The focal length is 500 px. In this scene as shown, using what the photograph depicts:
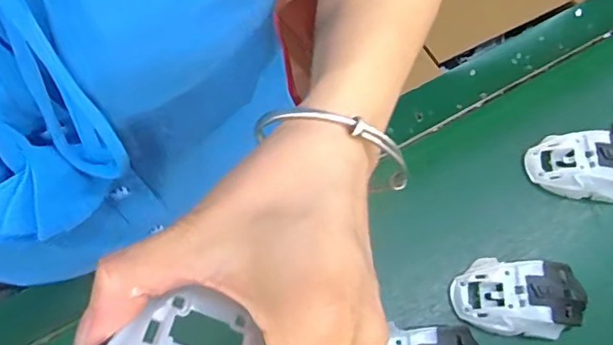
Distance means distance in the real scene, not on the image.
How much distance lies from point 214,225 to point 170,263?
18 millimetres

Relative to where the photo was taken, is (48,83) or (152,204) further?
(152,204)

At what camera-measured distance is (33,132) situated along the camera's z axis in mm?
191

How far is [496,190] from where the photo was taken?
0.544 m

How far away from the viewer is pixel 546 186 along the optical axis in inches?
19.59

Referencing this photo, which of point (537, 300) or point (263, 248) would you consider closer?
point (263, 248)

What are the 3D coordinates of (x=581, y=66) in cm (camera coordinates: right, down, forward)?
(34.8, -13.4, 62.5)

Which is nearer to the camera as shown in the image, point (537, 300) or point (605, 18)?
point (537, 300)

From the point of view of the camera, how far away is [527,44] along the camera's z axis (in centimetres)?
57.6

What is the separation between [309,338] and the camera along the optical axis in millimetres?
138

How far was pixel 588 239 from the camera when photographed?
1.591 feet

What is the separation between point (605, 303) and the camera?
0.463 meters

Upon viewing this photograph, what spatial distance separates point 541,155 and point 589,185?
5.2cm

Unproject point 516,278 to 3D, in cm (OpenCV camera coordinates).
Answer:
(18.4, 9.2, 44.0)

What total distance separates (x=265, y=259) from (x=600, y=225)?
0.463 m

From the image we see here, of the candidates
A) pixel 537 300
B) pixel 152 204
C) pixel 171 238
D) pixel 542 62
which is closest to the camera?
pixel 171 238

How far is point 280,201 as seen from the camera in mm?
161

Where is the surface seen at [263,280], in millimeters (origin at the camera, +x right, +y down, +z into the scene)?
(-13, 32, 150)

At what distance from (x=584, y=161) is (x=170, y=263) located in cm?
45.6

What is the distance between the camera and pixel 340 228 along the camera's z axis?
0.160 meters

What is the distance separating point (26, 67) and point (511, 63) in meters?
0.523

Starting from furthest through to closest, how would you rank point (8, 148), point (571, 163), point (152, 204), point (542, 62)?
point (542, 62)
point (571, 163)
point (152, 204)
point (8, 148)

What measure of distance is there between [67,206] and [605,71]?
628mm
